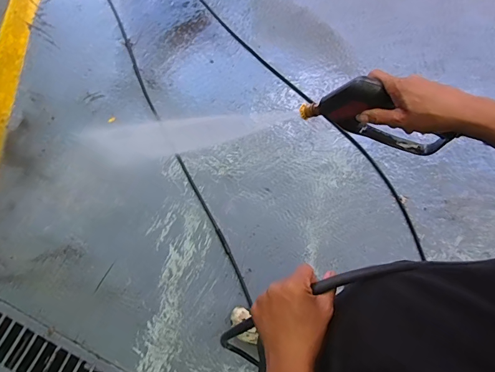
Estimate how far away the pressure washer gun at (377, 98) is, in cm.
56.3
